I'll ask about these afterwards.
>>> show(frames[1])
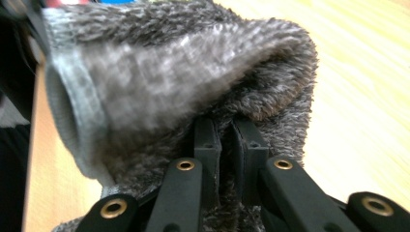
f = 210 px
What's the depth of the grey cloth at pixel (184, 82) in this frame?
7.3 centimeters
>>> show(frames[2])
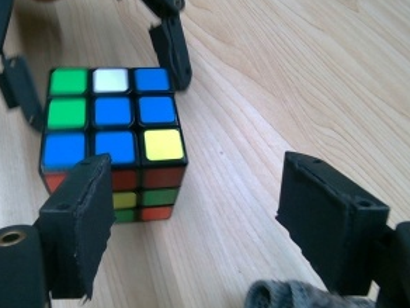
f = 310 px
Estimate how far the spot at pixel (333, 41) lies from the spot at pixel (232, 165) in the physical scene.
17.8 centimeters
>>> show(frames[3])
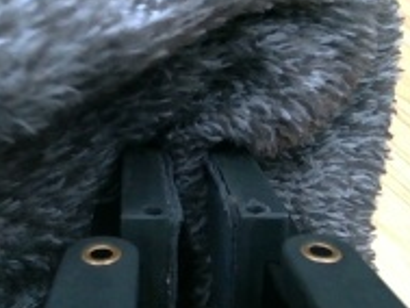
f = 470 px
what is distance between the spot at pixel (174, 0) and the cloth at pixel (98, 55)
1.6 centimeters
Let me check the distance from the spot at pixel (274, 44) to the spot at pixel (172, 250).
4.4 centimeters
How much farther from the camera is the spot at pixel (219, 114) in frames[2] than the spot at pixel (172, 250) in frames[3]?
13.8 centimeters
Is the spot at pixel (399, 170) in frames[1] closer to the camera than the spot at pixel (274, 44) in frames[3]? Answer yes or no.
no
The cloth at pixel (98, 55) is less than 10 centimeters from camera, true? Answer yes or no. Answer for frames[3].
yes
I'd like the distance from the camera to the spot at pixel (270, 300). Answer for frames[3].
7.6 centimeters
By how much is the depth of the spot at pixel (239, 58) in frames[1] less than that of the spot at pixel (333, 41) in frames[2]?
21.4 centimeters
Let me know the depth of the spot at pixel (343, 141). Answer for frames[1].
19.2 centimeters
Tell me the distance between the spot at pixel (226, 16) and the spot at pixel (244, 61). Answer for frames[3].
1.2 centimeters
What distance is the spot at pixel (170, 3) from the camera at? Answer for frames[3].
7.7 centimeters
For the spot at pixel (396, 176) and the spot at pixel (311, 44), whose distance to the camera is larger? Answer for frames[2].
the spot at pixel (311, 44)
